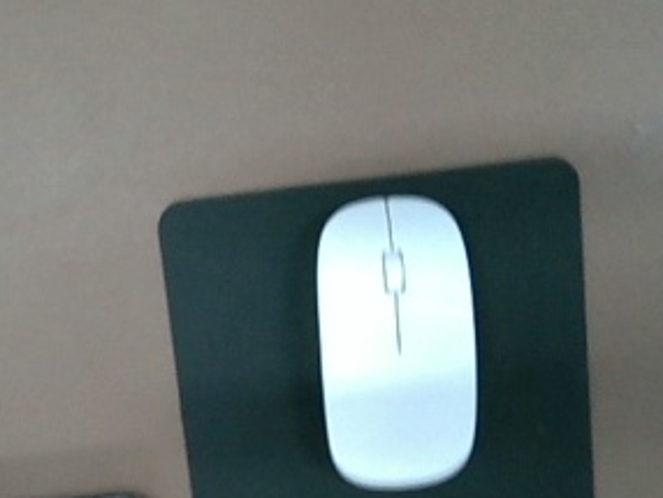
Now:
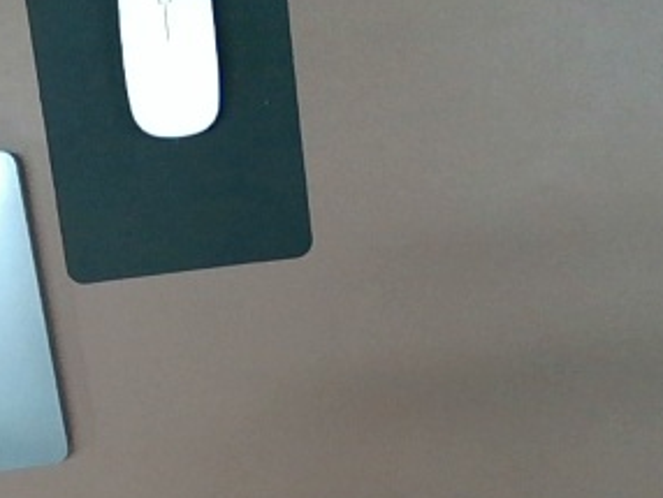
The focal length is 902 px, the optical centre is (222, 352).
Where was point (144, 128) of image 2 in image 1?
[349, 473]
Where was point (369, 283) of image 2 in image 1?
out of view
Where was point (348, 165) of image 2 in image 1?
out of view
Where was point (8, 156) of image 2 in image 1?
out of view
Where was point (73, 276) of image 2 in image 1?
out of view
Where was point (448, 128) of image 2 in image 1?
out of view
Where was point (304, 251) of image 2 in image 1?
out of view
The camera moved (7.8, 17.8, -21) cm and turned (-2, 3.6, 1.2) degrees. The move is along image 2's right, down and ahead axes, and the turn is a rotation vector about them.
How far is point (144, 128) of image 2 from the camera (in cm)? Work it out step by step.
Match in image 1: (349, 473)
Lens distortion: small
Without the rotation = (349, 473) rotated by (2, -3.6, -1.2) degrees = (293, 438)
Shift in y = 438 − 128 = 310 px
Pixels from centre = 438 − 352 = 86 px
Depth = (focal length × move down − pixels from centre × move ahead) / shift = (902 × 17.8 − 86 × (-21)) / 310 = (16055.6 − (-1806)) / 310 = 17861.6 / 310 = 57.6 cm
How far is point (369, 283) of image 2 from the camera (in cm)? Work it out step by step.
Match in image 1: out of view, so can't triangulate
Depth ≈ 60.4 cm
